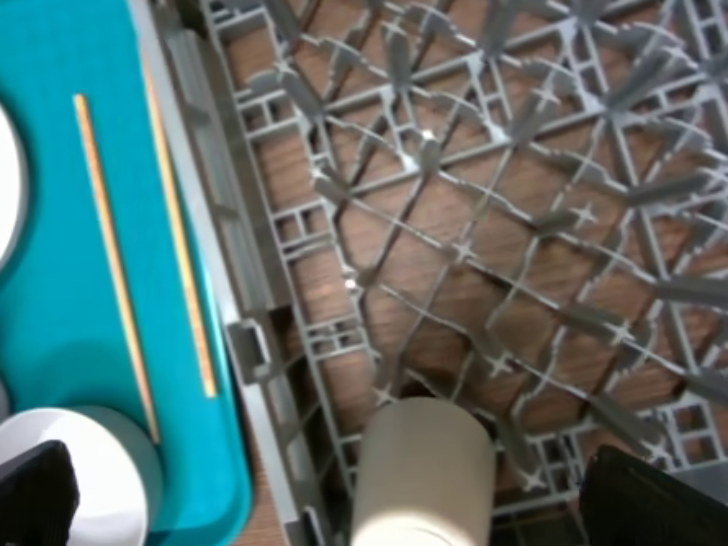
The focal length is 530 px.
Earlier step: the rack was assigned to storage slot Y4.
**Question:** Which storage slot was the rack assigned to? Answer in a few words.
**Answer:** Storage slot Y4

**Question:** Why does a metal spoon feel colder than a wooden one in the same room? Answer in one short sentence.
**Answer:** Metal conducts heat away from your hand faster than wood does.

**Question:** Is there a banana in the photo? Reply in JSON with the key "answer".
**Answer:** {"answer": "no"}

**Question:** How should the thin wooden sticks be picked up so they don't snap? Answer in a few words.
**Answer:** Gently, gripping near the middle

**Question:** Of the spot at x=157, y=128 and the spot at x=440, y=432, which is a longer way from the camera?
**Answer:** the spot at x=157, y=128

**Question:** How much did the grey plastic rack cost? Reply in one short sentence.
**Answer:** I can't tell its price from the photo.

